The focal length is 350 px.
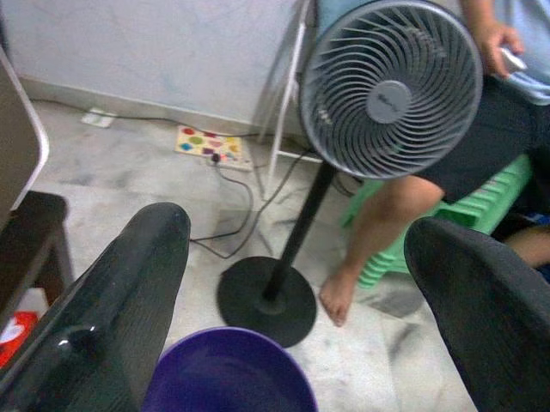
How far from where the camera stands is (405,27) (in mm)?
462

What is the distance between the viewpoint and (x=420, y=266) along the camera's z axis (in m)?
0.097

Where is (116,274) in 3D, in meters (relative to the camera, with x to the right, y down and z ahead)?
(-0.030, 0.012, 0.064)

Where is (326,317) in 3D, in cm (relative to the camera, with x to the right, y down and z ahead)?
(13.2, 32.3, 102.7)

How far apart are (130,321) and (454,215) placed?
1.115 meters

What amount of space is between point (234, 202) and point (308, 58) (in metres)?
0.804

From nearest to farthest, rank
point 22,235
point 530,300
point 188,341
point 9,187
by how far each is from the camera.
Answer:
point 530,300, point 9,187, point 22,235, point 188,341

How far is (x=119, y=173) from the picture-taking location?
1.176 metres

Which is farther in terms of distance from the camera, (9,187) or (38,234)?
(38,234)

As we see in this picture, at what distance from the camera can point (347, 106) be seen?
0.516 m

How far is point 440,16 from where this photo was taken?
0.456 metres

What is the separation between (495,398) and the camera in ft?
0.221

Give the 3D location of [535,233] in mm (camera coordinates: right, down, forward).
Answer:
(739, 78, 1021)

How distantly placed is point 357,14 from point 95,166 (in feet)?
3.334

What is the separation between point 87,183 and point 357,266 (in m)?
0.875

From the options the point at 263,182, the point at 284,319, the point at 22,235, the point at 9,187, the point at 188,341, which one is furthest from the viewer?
the point at 263,182

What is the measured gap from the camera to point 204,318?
0.909 metres

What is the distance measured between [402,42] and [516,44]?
1.396ft

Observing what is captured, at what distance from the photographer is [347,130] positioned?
536 millimetres

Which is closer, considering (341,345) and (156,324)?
(156,324)

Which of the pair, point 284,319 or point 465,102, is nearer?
point 465,102

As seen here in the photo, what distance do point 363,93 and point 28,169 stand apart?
1.419ft

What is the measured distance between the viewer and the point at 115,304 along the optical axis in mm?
59
